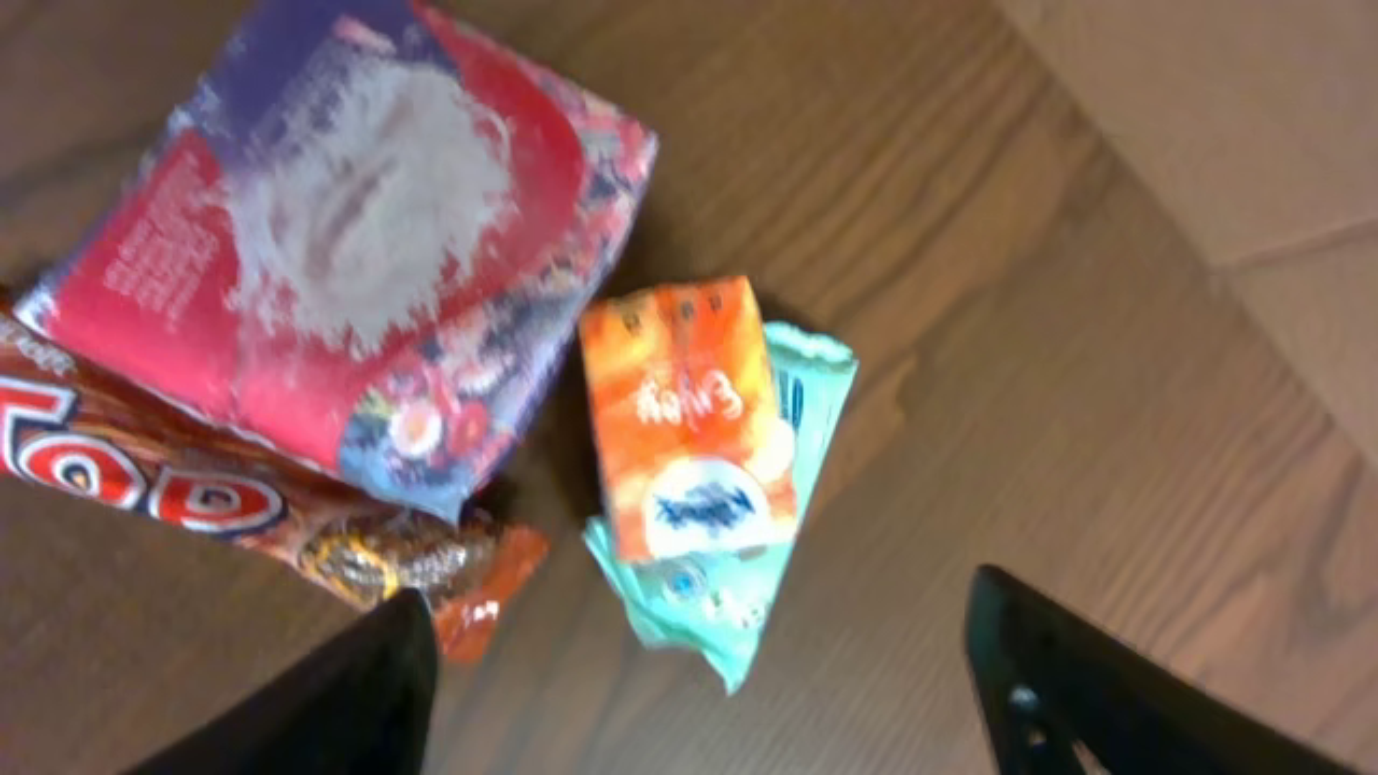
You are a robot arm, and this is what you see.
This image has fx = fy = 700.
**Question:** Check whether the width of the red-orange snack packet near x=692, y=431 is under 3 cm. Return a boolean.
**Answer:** false

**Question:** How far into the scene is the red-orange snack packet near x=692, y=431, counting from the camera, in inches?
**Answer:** 7.5 in

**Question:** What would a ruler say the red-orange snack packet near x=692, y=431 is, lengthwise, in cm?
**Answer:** 7.4 cm

